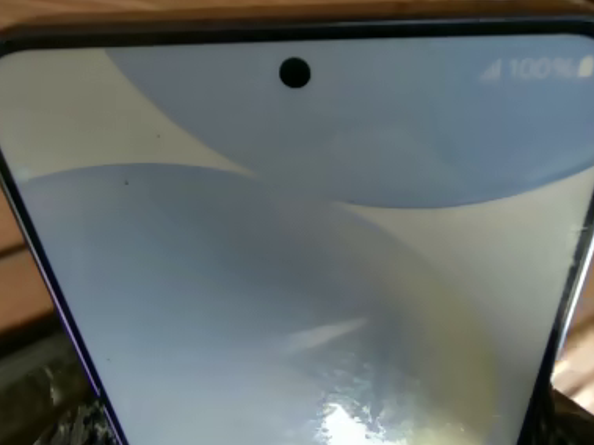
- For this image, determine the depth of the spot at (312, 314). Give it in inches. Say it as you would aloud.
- three inches
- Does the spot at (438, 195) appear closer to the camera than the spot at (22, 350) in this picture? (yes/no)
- yes
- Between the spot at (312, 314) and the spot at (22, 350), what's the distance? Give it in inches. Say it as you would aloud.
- fourteen inches
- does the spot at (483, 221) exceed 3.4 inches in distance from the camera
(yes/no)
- no
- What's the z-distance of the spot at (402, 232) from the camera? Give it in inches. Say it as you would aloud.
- three inches
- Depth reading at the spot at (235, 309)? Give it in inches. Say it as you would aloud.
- three inches
